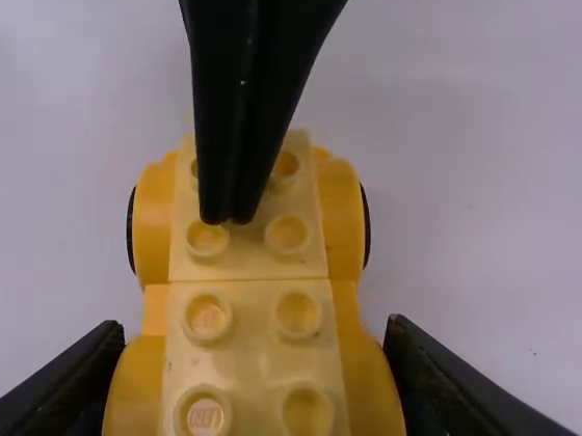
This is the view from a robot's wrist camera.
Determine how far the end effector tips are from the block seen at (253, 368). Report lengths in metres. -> ~0.024 m
